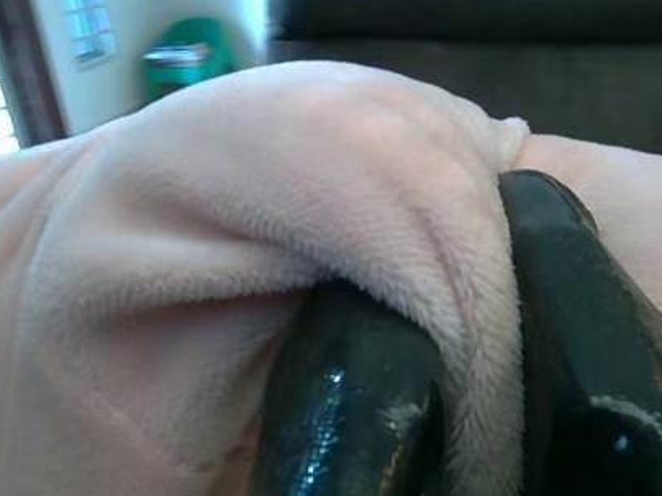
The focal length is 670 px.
How far apart are the surface at x=282, y=342 and the surface at x=218, y=467 in real space, point to point?
roughly 0.017m
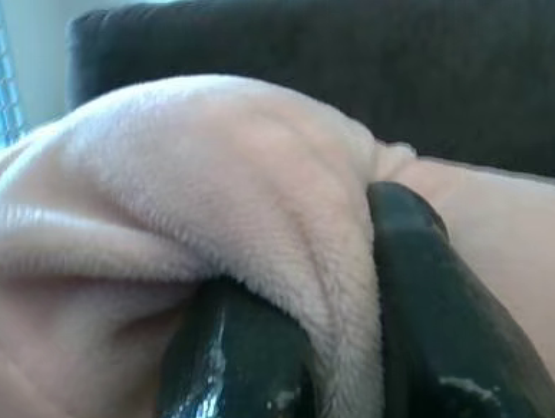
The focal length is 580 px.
How far apart are the surface at x=353, y=308 and the surface at x=109, y=217 in real space, point to point?
roughly 0.031m
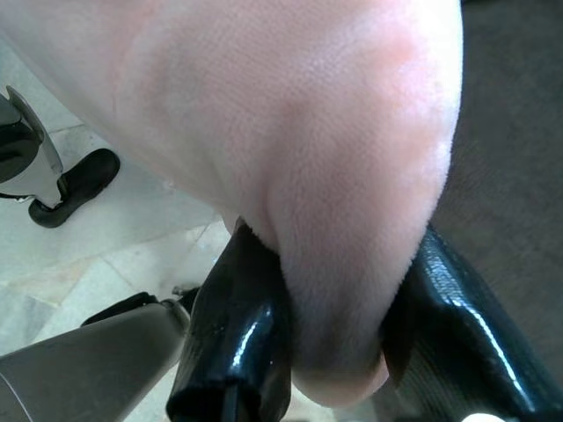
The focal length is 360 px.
How far apart are the surface at x=403, y=286 and the surface at x=244, y=124 in real space, point to point?
roughly 0.036m
